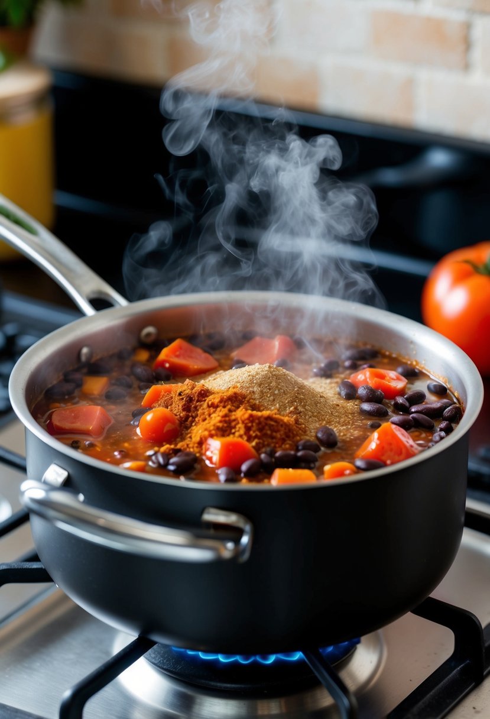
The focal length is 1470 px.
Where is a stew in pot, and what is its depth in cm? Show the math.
Position in the image: (249, 408)
Endpoints: (36, 408), (461, 410)
Span in pixels = √((461 - 36)² + (410 - 408)²) = 425 px
Physical span ≈ 22.7 cm
Distance from the camera = focal length · physical span / span in pixels = 1470 · 22.7 / 425 = 78.5 cm
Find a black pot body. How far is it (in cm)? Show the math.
Position in the image: (297, 527)
Endpoints: (31, 476), (462, 520)
Span in pixels = √((462 - 31)² + (520 - 476)²) = 433 px
Physical span ≈ 19.9 cm
Distance from the camera = focal length · physical span / span in pixels = 1470 · 19.9 / 433 = 67.6 cm
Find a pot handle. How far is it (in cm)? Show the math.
Position in the image: (137, 529)
Endpoints: (23, 503), (249, 551)
Span in pixels = √((249 - 23)² + (551 - 503)²) = 231 px
Physical span ≈ 10.0 cm
Distance from the camera = focal length · physical span / span in pixels = 1470 · 10.0 / 231 = 63.6 cm
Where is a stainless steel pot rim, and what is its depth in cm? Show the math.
Position in the image: (249, 298)
Endpoints: (12, 373), (479, 376)
Span in pixels = √((479 - 12)² + (376 - 373)²) = 467 px
Physical span ≈ 25.7 cm
Distance from the camera = focal length · physical span / span in pixels = 1470 · 25.7 / 467 = 80.9 cm
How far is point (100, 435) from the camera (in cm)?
78.1
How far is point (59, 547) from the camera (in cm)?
69.6
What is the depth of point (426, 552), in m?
0.69
